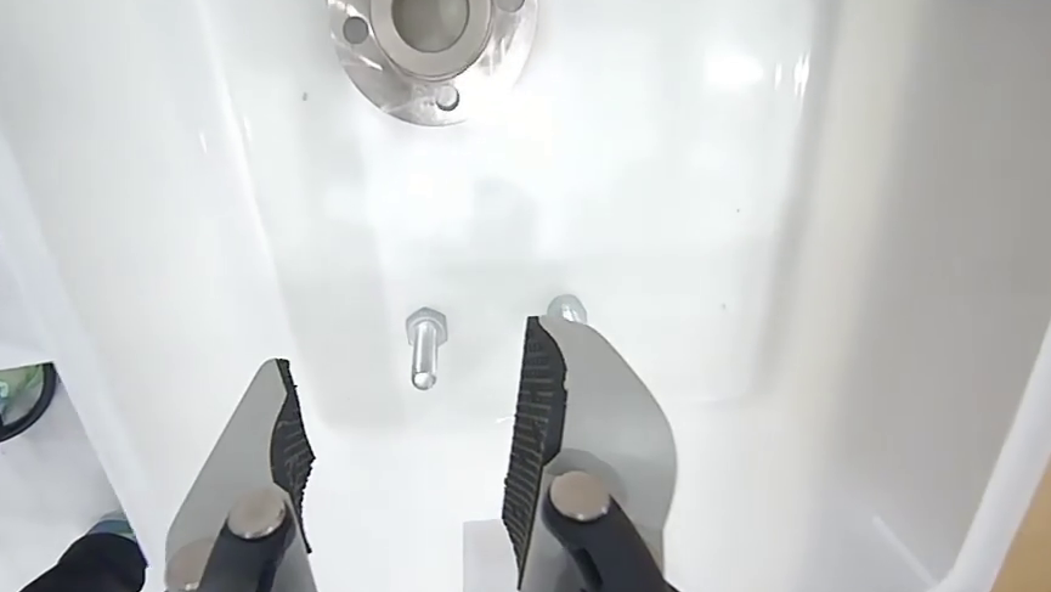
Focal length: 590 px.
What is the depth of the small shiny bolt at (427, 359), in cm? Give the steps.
Physical size ≈ 2.8 cm
Opposite edges: (427, 308), (427, 389)
Size in the image = 389 - 308 = 81 px
Depth = focal length · physical size / size in the image = 590 · 2.8 / 81 = 20.4 cm
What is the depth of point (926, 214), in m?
0.164
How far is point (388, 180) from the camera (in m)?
0.184
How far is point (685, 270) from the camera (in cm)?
19.6
